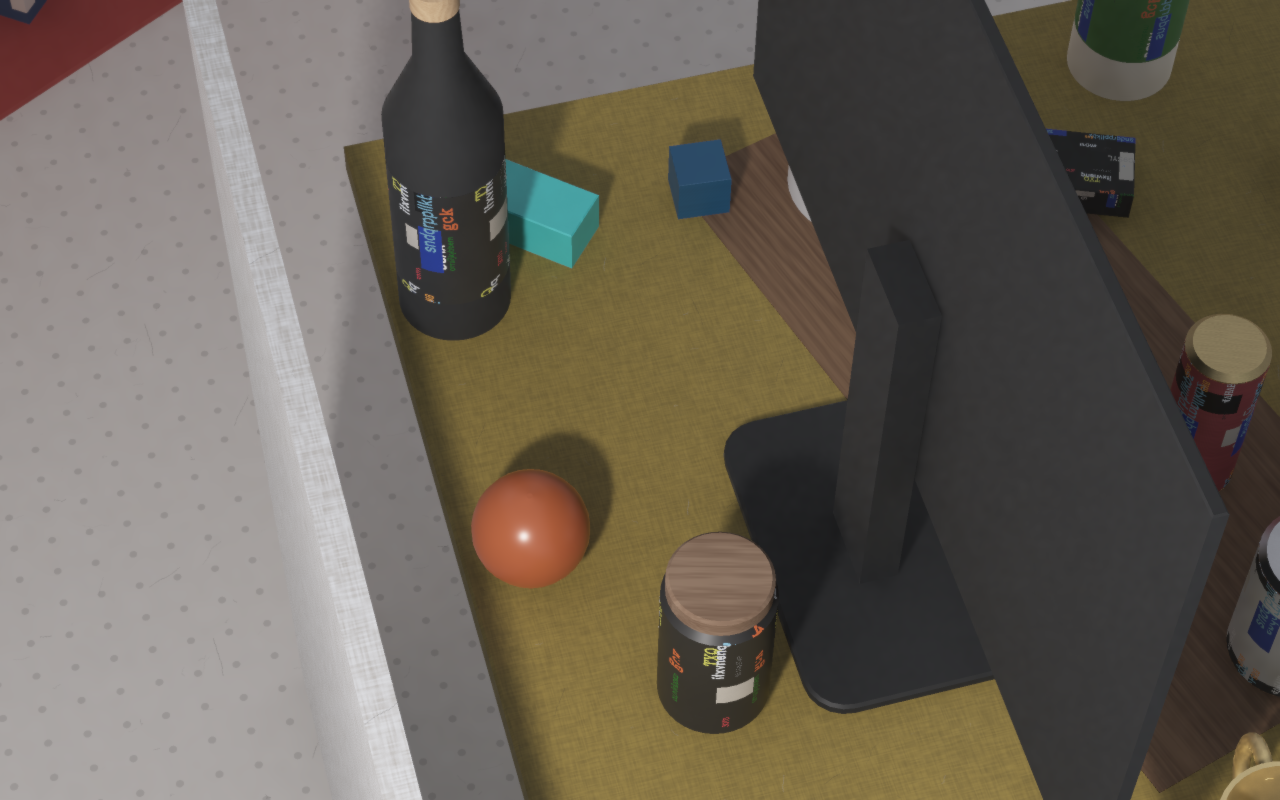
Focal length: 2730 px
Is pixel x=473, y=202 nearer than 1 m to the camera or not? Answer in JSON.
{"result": false}
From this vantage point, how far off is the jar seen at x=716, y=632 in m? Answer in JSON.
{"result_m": 1.56}
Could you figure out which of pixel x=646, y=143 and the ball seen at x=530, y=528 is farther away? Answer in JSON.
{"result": "pixel x=646, y=143"}
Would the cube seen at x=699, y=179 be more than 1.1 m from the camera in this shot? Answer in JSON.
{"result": true}
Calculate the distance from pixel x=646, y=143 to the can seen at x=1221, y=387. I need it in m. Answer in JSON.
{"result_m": 0.47}
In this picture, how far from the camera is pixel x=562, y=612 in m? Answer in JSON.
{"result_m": 1.71}
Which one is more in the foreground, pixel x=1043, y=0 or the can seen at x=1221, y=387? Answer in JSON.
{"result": "can seen at x=1221, y=387"}
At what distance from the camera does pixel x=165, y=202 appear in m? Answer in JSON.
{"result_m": 2.84}
